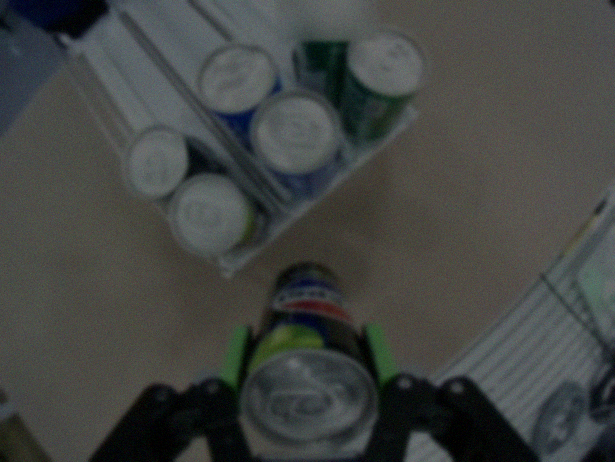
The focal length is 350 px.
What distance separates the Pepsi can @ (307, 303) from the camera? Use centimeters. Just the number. 14.2
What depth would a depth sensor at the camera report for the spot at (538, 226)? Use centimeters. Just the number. 33.1
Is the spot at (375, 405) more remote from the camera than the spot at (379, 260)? no
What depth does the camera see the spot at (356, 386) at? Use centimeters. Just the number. 10.8
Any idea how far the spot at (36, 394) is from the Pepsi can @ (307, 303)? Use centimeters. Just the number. 48.6
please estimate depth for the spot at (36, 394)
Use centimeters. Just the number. 34.5
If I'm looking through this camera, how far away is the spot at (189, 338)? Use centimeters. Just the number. 34.0
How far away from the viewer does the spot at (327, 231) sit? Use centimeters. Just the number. 33.7
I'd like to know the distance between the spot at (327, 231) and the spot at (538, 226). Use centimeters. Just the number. 24.2
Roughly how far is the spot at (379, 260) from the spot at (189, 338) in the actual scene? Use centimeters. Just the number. 21.3
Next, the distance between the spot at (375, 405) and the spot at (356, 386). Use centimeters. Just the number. 1.1
